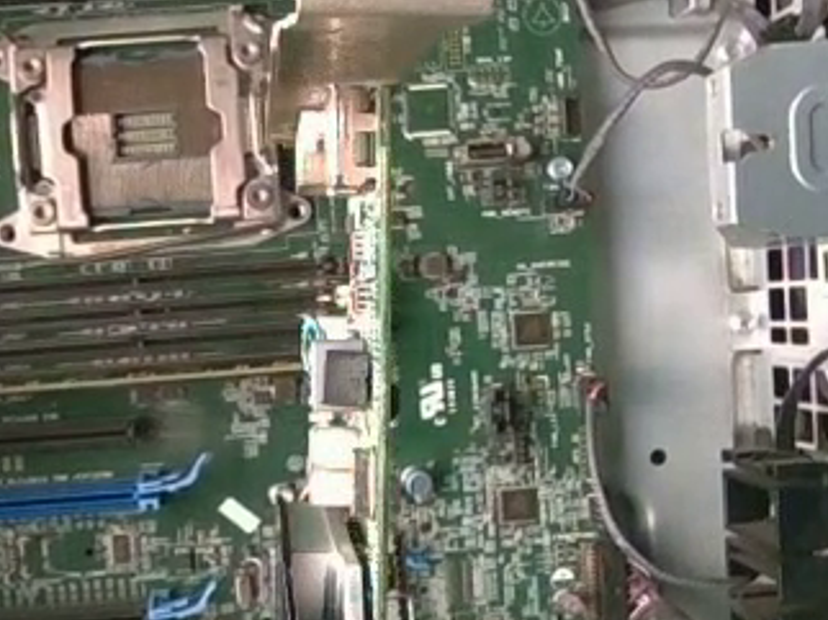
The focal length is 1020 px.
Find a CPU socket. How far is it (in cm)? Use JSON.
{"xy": [137, 109], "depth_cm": 32.6}
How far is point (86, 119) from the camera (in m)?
0.33
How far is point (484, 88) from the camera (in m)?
0.33
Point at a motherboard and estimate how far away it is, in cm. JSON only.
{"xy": [68, 328], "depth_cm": 32.9}
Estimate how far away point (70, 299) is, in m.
0.33
